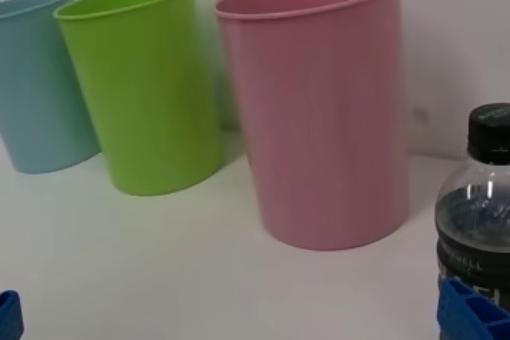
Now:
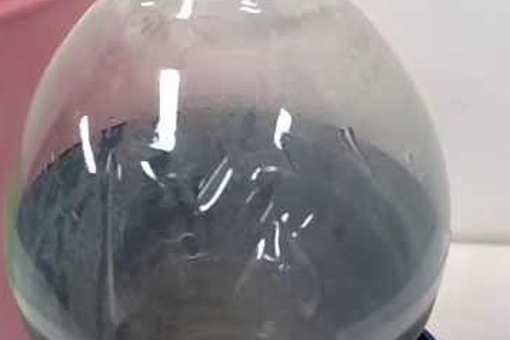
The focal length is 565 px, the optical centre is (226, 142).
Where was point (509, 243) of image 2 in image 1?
out of view
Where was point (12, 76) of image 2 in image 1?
[362, 21]
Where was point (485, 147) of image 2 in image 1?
out of view
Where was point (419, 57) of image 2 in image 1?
out of view
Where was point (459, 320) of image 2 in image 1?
out of view
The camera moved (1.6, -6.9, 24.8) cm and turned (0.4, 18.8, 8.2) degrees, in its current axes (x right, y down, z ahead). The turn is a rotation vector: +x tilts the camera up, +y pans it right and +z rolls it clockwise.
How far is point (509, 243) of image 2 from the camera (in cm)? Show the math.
Match in image 1: out of view, so can't triangulate
Depth ≈ 36.6 cm
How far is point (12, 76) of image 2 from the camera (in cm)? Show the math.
Match in image 1: (362, 21)
Lens distortion: small
Corrected for the turn = (362, 21) rotated by (-0.4, -18.8, -8.2) degrees = (157, 23)
Parallax in x = 157 - 12 = 145 px
Pixels from centre = 157 - 226 = -69 px
Depth = (focal length · move right - pixels from centre · move ahead) / parallax = (565 · 1.6 - (-69) · 24.8) / 145 = (904 - (-1711.2)) / 145 = 2615.2 / 145 = 18.0 cm
